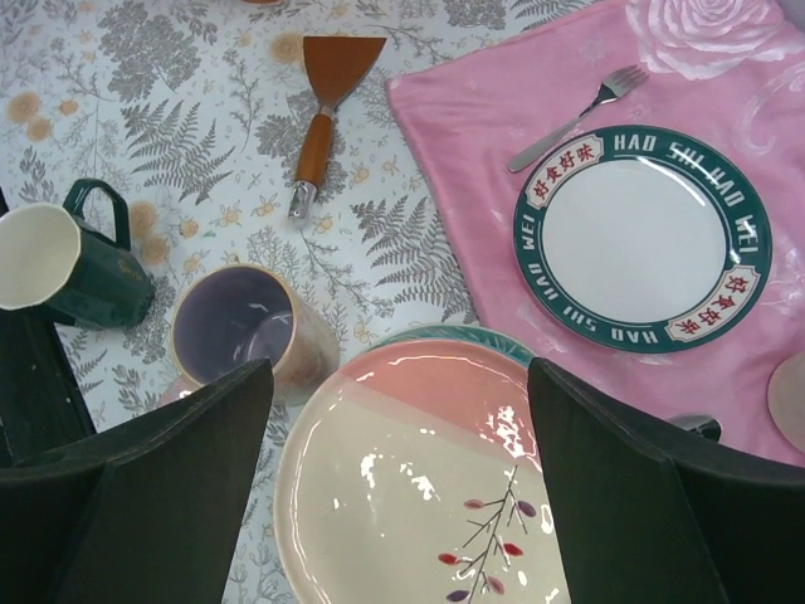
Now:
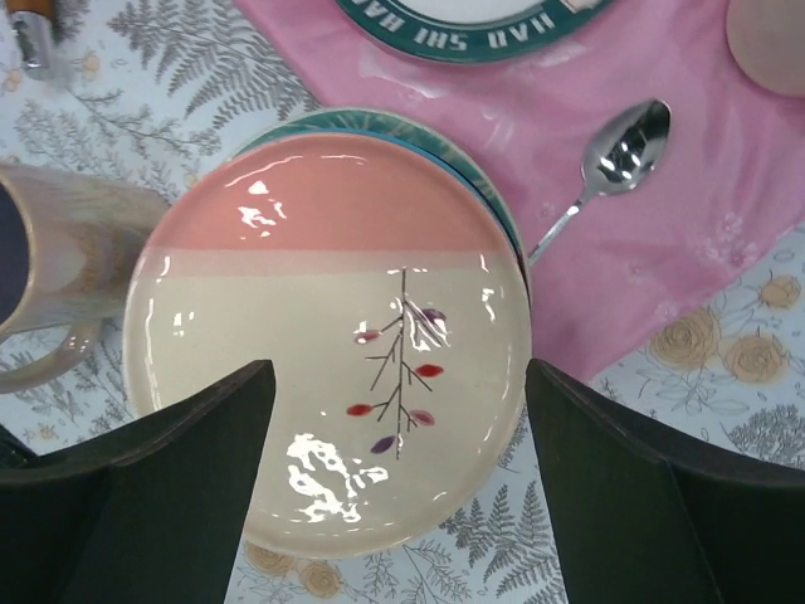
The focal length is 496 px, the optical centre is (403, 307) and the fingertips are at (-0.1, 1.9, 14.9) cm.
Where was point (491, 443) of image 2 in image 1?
out of view
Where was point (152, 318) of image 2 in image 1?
[319, 424]
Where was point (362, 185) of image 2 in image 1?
[503, 396]
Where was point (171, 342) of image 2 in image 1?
[323, 447]
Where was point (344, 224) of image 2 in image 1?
[481, 416]
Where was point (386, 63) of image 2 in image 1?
[536, 315]
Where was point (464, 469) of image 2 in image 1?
out of view
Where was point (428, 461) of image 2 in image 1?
out of view
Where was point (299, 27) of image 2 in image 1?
[486, 269]
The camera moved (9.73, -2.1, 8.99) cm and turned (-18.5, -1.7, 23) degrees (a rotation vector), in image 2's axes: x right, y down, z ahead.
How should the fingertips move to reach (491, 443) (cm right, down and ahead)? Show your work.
Match in image 1: out of view, so can't triangulate
Depth by eye ≈ 23.0 cm
Right of the camera = (x - centre x) × depth / focal length = (491 - 403) × 23.0 / 496 = 4.1 cm
Down from the camera = (y - centre y) × depth / focal length = (443 - 307) × 23.0 / 496 = 6.3 cm
Offset = (right, down, depth) - fingertips = (4.1, 6.3, 23.0) - (-0.1, 1.9, 14.9) = (4.2, 4.4, 8.1) cm
If I closed now, would that point be between the fingertips? no
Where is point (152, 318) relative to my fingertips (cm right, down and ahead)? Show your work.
Match in image 1: (319, 424)
Lens distortion: small
With the camera's turn undone = (319, 424) rotated by (18.5, 1.7, -23) degrees = (355, 285)
Shift in x = 355 - 152 = 203 px
Pixels from centre = 355 - 403 = -48 px
Depth = (focal length × move right - pixels from centre × move ahead) / shift = (496 × 9.73 - (-48) × 8.99) / 203 = (4826.08 - (-431.52)) / 203 = 5257.6 / 203 = 25.9 cm
Right of the camera = (x - centre x) × depth / focal length = (152 - 403) × 25.9 / 496 = -13.1 cm
Down from the camera = (y - centre y) × depth / focal length = (318 - 307) × 25.9 / 496 = 0.6 cm
Offset = (right, down, depth) - fingertips = (-13.1, 0.6, 25.9) - (-0.1, 1.9, 14.9) = (-13.0, -1.3, 11.0) cm
If I closed now, would that point be between the fingertips? no
